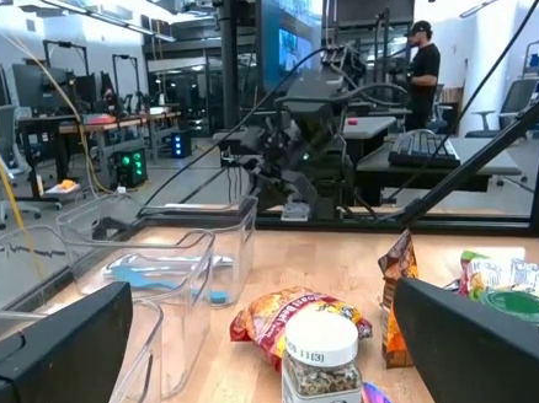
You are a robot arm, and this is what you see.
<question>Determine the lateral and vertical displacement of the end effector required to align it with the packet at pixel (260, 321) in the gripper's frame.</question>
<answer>Right by 2.6 cm; down by 17.8 cm</answer>
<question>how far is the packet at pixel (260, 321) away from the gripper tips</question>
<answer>31.0 cm</answer>
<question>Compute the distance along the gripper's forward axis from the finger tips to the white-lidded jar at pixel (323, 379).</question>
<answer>9.7 cm</answer>
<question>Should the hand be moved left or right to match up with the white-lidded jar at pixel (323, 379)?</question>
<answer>Right</answer>
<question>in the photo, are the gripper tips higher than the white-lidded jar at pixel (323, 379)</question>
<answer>Yes</answer>
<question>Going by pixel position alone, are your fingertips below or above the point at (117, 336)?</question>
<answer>Above</answer>
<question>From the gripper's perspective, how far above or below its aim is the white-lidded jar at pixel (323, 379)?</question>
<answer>Down by 11.5 cm</answer>
